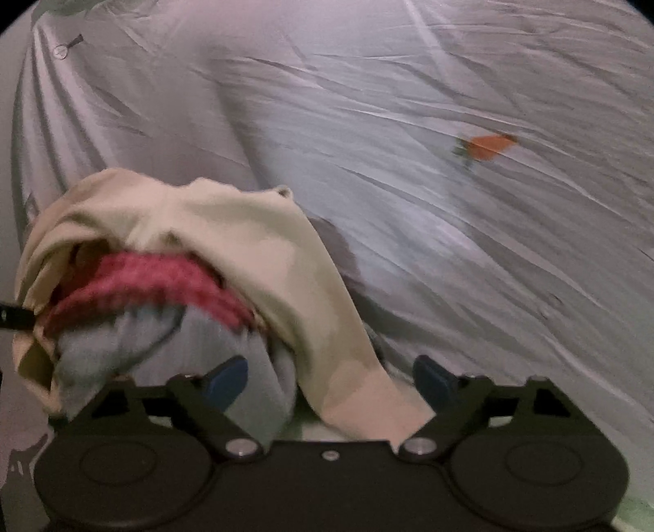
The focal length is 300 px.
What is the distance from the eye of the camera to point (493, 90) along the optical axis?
0.704ft

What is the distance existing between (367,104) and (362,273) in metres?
0.202

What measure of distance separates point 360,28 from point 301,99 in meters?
0.115

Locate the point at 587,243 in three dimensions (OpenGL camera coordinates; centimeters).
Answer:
(22.6, 3.9, -19.6)

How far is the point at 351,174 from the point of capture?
12.89 inches

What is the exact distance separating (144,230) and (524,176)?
0.308m

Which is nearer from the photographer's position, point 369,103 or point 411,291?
point 369,103

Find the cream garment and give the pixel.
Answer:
(327, 319)

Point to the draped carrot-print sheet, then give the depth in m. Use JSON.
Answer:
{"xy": [449, 184], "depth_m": 0.280}

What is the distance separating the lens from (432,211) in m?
0.301

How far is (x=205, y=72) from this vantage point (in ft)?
0.860

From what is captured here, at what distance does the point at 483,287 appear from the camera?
285 mm

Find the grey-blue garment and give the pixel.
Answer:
[171,343]

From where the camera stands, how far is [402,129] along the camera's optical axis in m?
0.287

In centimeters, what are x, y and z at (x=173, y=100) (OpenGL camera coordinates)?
(-17.6, 20.9, -26.0)

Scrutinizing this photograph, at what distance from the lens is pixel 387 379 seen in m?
0.307

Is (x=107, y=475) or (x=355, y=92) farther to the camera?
(x=355, y=92)

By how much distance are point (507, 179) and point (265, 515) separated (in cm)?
29.9

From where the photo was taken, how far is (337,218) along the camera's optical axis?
0.353 meters
